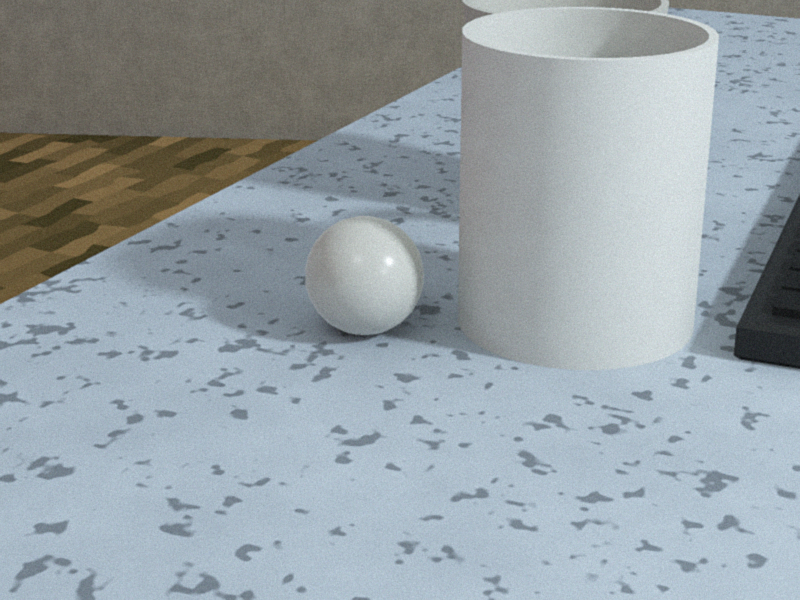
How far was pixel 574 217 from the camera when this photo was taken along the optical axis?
430mm

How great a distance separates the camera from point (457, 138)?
69.4 centimetres

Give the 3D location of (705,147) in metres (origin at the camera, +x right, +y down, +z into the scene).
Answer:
(0.096, -0.048, 0.443)

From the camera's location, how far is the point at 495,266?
44.9 cm

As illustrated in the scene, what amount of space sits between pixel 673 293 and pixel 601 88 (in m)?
0.076

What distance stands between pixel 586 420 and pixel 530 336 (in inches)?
1.68

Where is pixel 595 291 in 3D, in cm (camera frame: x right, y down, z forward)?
(6.1, -0.3, 43.8)

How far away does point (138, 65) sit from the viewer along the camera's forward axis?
3.516 m

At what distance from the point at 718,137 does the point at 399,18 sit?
9.139ft

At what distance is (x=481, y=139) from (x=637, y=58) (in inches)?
2.21

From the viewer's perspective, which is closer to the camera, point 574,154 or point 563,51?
point 574,154

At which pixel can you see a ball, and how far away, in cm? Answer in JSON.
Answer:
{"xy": [364, 275], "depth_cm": 45.1}

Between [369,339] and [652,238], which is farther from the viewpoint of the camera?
[369,339]

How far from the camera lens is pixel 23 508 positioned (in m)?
0.371

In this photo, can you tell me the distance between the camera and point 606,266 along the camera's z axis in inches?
17.14

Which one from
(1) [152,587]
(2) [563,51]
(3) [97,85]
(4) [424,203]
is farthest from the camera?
(3) [97,85]

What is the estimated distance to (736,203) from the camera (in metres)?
0.601

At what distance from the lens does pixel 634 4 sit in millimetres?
588
